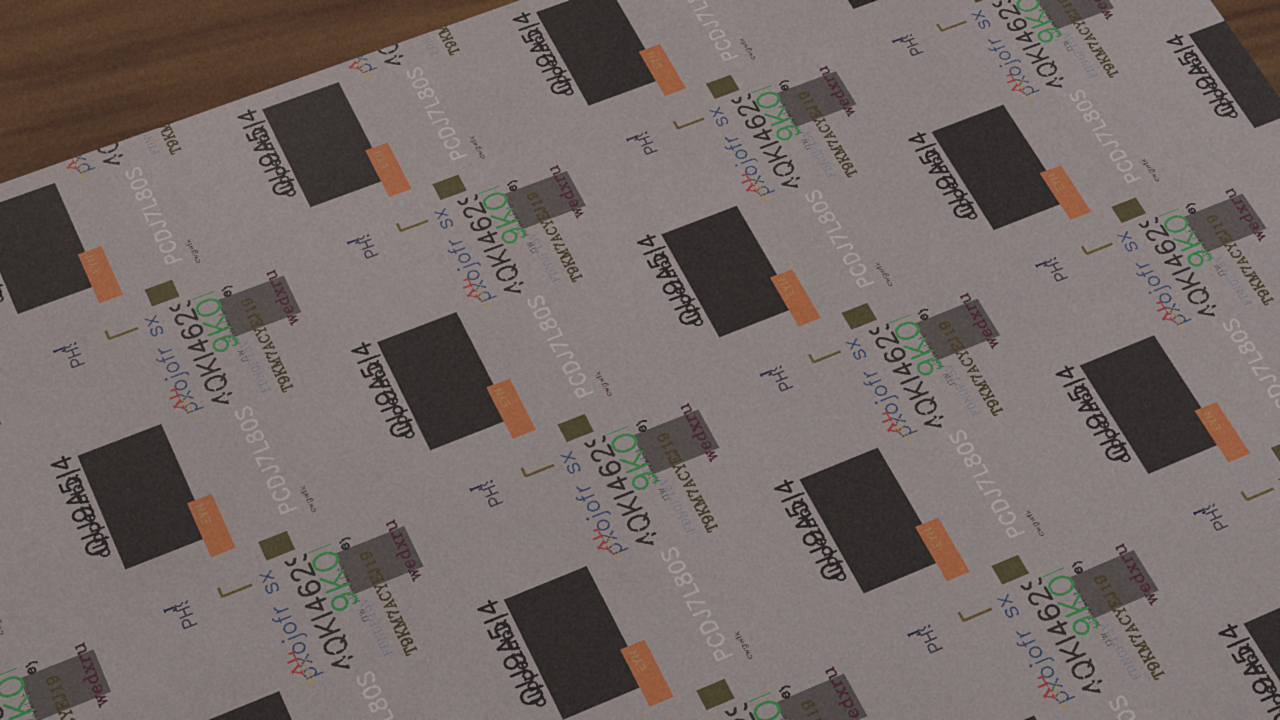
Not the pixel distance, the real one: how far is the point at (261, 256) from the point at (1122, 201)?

147 millimeters

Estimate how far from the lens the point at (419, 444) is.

464 millimeters

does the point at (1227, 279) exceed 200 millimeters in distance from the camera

yep

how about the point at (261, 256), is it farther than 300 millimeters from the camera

yep

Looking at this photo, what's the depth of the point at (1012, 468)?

465 millimeters

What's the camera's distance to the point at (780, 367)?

474 millimeters

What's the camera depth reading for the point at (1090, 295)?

482 millimeters

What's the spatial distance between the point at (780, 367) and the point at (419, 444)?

61 millimeters

